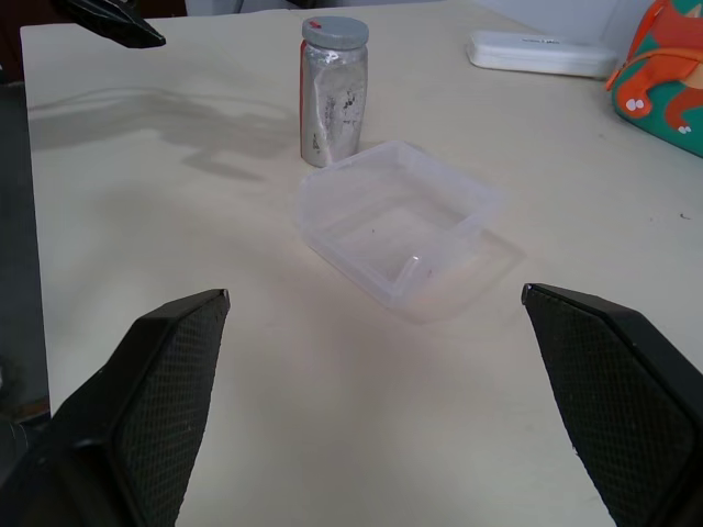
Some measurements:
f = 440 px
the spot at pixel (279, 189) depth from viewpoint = 35.4 cm
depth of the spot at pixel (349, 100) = 34.4 cm
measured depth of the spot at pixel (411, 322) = 26.0 cm
